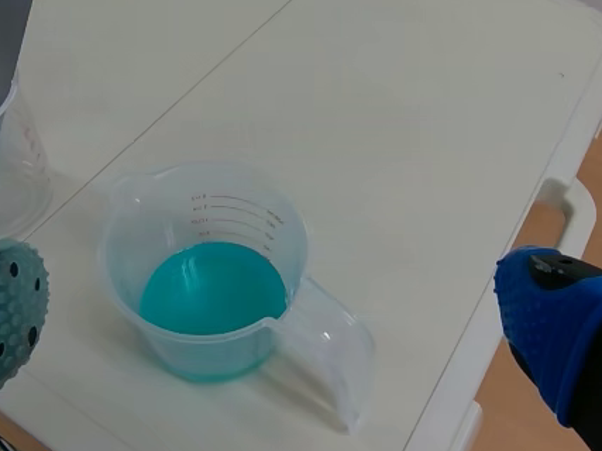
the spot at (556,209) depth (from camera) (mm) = 426
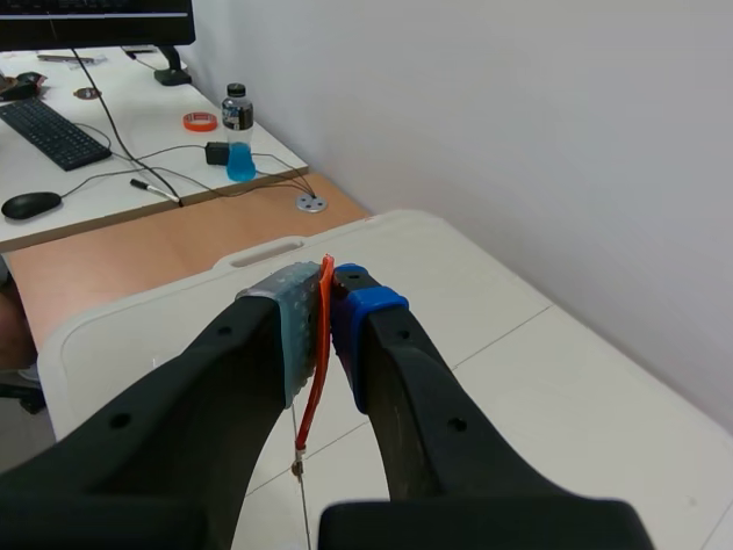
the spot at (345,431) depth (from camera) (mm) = 436
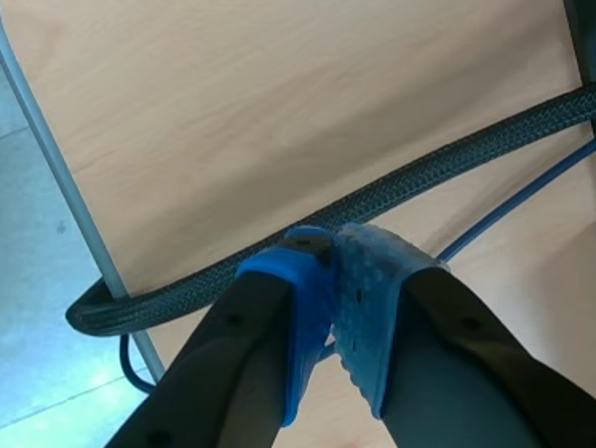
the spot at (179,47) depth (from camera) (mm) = 270
